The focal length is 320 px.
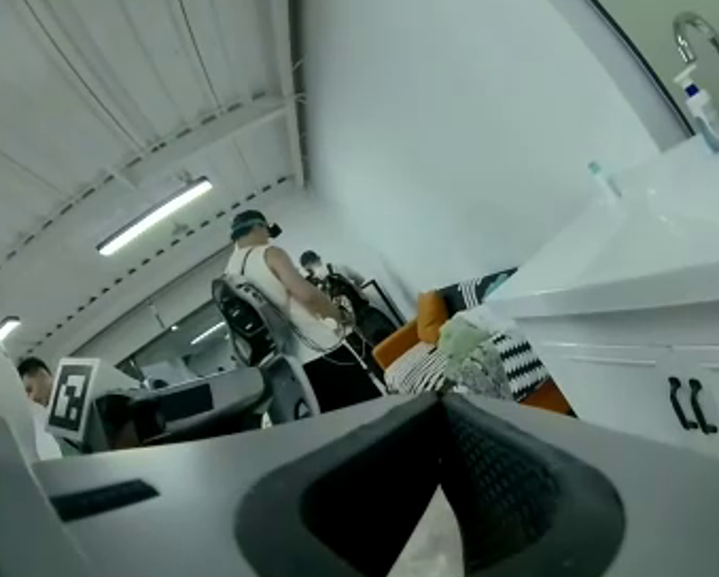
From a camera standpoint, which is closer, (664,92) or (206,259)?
(664,92)

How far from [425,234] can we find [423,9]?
1.28m

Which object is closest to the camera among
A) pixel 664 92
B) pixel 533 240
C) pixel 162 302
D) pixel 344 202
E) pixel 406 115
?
pixel 664 92

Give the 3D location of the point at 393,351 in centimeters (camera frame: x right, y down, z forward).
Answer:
(25.0, 48.4, 248.4)

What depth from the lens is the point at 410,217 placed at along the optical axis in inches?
78.04

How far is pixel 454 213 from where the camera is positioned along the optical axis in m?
1.48

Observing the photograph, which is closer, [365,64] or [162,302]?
[365,64]

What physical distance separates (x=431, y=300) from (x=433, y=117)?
1264 millimetres

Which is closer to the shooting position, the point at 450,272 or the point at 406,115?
the point at 406,115

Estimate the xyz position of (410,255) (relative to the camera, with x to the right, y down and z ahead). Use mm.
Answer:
(376, -243, 2380)

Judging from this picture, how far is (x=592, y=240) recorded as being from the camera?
0.50m

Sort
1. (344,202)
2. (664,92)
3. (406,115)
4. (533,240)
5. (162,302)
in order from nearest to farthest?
1. (664,92)
2. (533,240)
3. (406,115)
4. (344,202)
5. (162,302)

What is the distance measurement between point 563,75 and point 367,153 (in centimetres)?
149.5

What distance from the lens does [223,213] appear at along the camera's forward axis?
160.41 inches

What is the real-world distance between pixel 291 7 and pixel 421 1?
1415 mm

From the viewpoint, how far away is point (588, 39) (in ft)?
1.59

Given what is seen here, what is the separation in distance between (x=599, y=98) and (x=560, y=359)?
641 millimetres

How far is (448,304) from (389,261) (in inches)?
41.44

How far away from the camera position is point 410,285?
2811 millimetres

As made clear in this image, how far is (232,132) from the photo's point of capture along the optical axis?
2463 millimetres

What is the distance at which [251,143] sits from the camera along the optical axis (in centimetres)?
306.5

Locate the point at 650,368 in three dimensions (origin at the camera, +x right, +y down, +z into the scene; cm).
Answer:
(43.0, 14.5, 36.4)

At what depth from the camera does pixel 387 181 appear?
195.4cm
